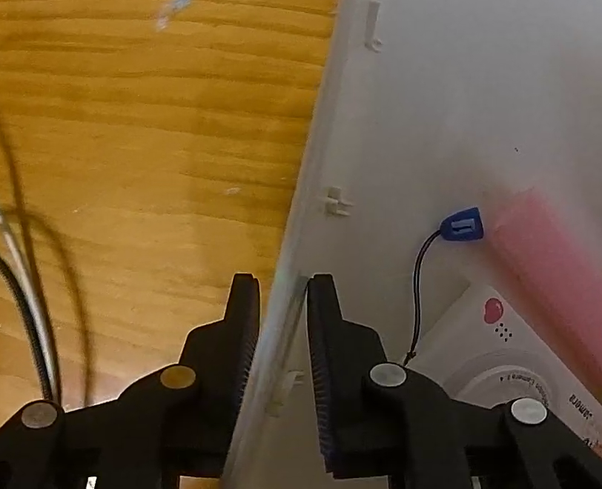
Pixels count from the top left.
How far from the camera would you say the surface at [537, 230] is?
13.7 cm
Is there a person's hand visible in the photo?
No, there isn't.
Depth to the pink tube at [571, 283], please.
13.5 cm
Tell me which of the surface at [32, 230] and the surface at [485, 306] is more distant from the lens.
the surface at [32, 230]
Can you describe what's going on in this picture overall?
A black two-fingered gripper is positioned with its fingers on either side of the pale edge of what looks like a plastic box or tray, on a yellowish wooden surface. Inside the box are a soft-looking pink item, a white object with printed text and a small blue piece on a dark cord. A few cables run along the left side.
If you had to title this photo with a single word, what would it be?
Gripping
